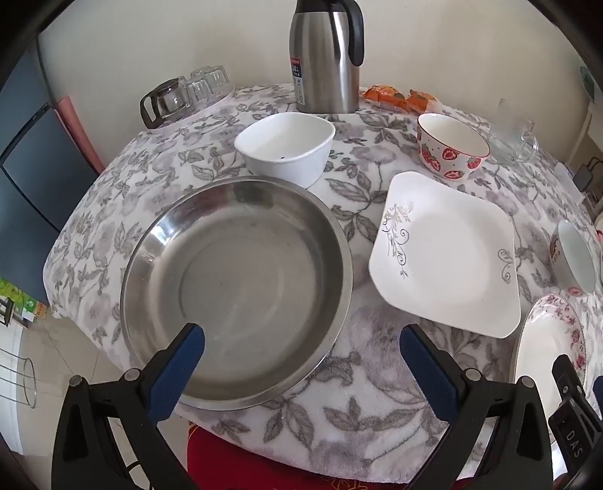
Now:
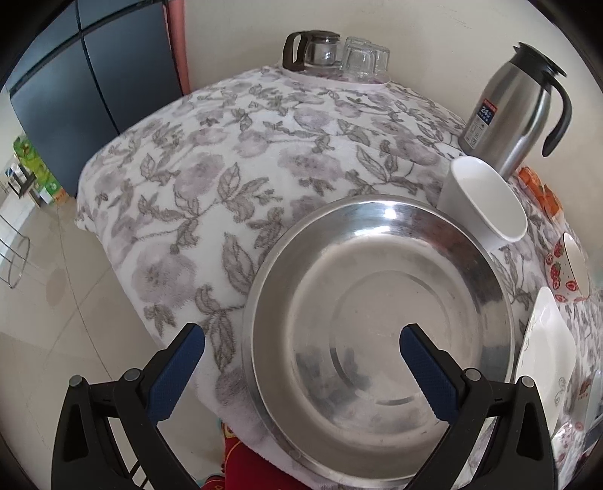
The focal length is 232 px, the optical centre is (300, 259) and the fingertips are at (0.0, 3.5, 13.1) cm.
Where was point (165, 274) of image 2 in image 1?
[97, 309]
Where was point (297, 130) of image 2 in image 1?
[155, 177]
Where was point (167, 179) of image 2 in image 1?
[89, 253]
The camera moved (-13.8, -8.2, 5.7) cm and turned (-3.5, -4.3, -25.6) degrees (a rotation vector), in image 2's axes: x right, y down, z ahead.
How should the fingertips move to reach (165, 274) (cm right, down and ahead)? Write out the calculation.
In image 1: (97, 309)
Lens distortion: too large to triangulate
Estimated depth ~ 18.2 cm
Right of the camera ~ -12.1 cm
Down from the camera ~ 1.4 cm
From the fingertips = (right, down, depth) - fingertips = (-12.1, 1.4, 18.2) - (0.0, 3.5, 13.1) = (-12.1, -2.1, 5.1) cm
Would closing now pinch that exact spot? no
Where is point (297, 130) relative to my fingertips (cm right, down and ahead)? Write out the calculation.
In image 1: (155, 177)
Lens distortion: too large to triangulate
Estimated depth ~ 28.2 cm
Right of the camera ~ -0.4 cm
Down from the camera ~ -17.7 cm
From the fingertips = (right, down, depth) - fingertips = (-0.4, -17.7, 28.2) - (0.0, 3.5, 13.1) = (-0.4, -21.2, 15.1) cm
Would closing now pinch that exact spot? no
